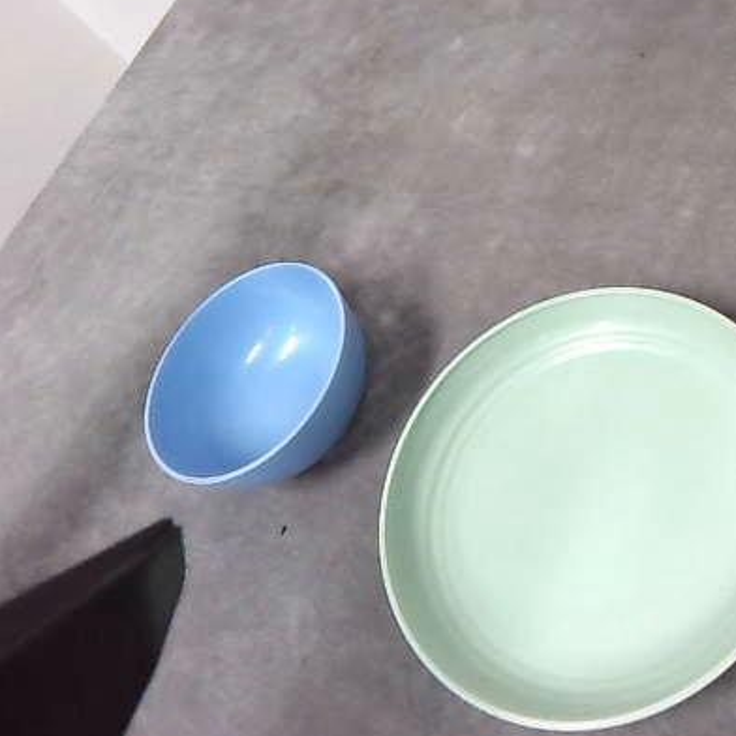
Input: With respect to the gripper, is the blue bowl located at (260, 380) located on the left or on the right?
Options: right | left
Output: left
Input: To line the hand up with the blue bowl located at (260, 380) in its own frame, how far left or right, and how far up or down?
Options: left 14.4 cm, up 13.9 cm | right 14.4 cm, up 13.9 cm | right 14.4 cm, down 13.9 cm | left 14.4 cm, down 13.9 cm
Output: left 14.4 cm, down 13.9 cm
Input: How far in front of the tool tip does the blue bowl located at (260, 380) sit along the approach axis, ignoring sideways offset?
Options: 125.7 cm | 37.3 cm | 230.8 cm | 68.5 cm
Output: 37.3 cm
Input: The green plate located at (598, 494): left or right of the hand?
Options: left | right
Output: right
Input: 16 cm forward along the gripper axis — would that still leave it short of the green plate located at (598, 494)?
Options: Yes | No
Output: Yes
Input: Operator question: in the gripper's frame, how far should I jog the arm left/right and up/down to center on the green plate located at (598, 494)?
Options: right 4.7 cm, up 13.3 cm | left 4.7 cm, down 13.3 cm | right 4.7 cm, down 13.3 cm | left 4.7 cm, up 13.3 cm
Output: right 4.7 cm, down 13.3 cm
